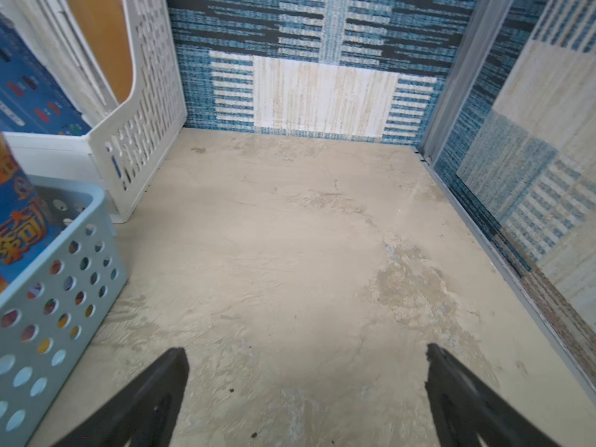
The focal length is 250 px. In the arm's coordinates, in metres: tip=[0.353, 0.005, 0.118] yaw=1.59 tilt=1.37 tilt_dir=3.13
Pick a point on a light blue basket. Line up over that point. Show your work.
Light blue basket: at (10, 373)
Spot straight below the gripper: (289, 444)
Gap right in the image: about -0.149 m
Gap up in the image: about 0.013 m
Image right, in the arm's axes = (cos(yaw), sin(yaw)) = (cos(1.59), sin(1.59)) = (-0.019, 1.000)
Image up, in the arm's axes = (-sin(yaw), cos(yaw)) = (-1.000, -0.019)
Move = gap right * image right + gap up * image up = -0.149 * (-0.019, 1.000) + 0.013 * (-1.000, -0.019) = (-0.010, -0.149) m
New position = tip + move = (0.353, 0.005) + (-0.010, -0.149) = (0.343, -0.144) m
Distance to move = sqrt((-0.010)^2 + (-0.149)^2) = 0.149 m
Lined up already (within 0.02 m)? 0.149 >= 0.02, so no
